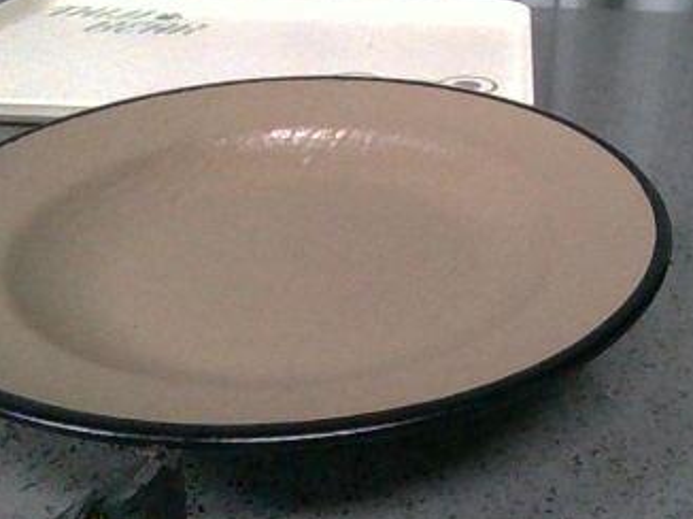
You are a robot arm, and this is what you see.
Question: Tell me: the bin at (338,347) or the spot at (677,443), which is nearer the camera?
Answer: not in this picture

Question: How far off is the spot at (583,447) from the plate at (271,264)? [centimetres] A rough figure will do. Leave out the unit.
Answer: 12

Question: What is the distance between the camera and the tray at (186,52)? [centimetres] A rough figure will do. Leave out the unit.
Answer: 58

